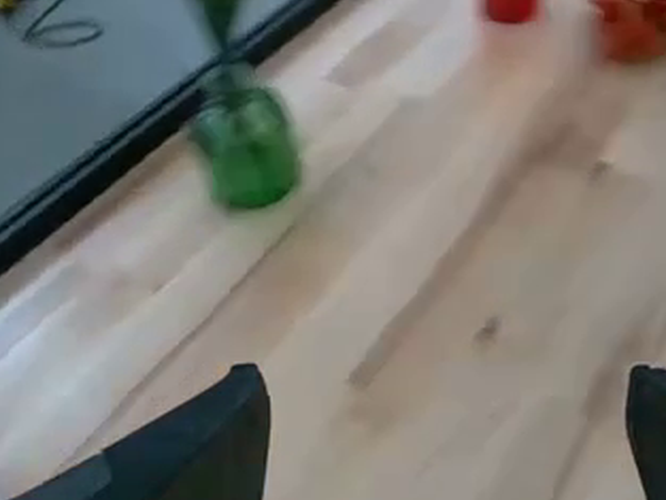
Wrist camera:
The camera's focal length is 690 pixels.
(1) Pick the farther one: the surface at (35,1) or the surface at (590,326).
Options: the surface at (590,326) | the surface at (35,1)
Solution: the surface at (35,1)
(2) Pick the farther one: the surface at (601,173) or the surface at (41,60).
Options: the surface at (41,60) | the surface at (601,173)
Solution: the surface at (41,60)
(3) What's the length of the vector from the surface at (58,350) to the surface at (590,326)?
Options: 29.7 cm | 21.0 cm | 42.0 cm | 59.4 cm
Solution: 29.7 cm
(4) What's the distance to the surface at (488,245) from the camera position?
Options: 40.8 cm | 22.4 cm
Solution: 40.8 cm
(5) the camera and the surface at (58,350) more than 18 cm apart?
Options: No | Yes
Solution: Yes
